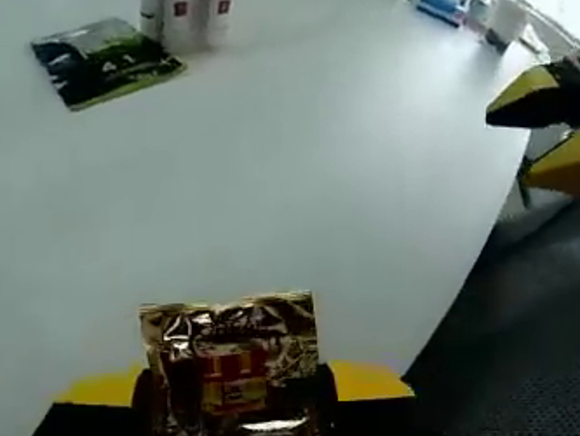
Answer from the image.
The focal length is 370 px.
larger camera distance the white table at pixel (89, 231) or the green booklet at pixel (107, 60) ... The green booklet
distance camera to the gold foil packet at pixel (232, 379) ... 4.0 in
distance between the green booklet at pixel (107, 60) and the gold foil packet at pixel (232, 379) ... 12.2 in
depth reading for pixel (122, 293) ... 6.6 in
